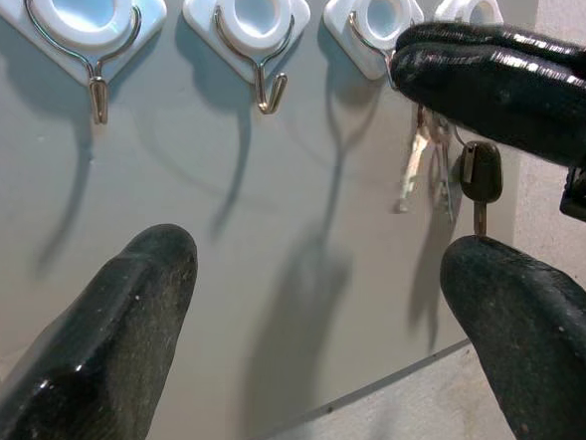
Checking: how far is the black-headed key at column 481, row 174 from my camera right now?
21.7 cm
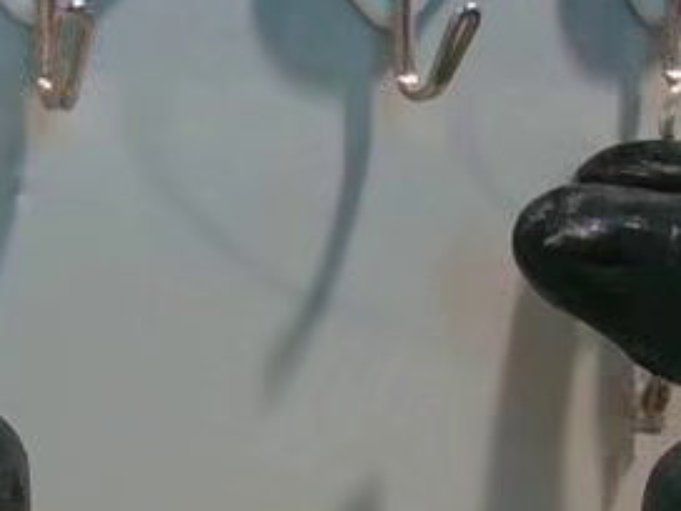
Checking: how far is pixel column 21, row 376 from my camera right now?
16.2 cm
